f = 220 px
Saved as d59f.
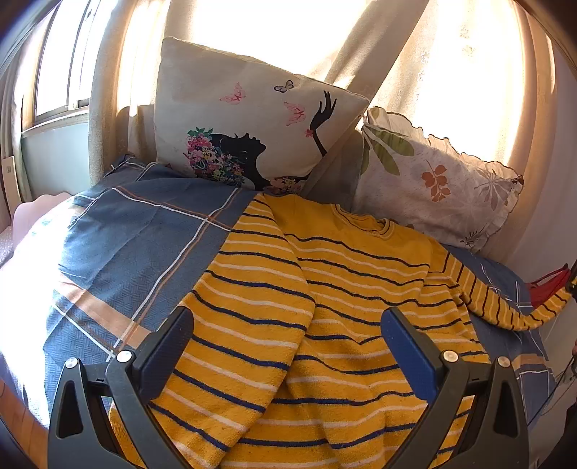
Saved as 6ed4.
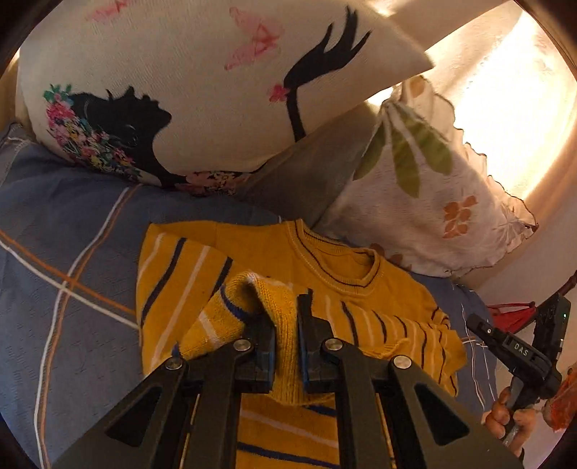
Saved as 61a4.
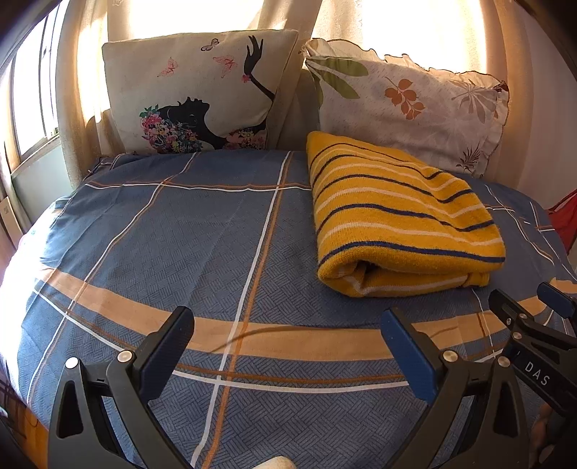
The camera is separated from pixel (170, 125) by 32.5 cm.
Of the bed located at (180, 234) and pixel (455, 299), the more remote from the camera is the bed located at (180, 234).
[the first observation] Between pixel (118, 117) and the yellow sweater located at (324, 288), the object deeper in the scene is pixel (118, 117).
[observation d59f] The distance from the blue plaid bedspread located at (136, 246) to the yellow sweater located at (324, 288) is 26.1 cm.
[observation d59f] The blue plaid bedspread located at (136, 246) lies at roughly 25.8 cm from the camera.
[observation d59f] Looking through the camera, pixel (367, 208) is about 47.2 cm away.
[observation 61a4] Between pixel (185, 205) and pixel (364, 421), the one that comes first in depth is pixel (364, 421).
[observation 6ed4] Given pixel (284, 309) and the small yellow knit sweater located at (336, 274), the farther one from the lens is the small yellow knit sweater located at (336, 274).
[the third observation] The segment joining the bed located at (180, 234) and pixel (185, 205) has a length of 6.3 cm.
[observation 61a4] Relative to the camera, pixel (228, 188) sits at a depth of 29.1 cm.
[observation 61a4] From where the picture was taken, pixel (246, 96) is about 30.7 cm away.
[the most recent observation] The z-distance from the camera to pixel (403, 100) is 30.3 cm.
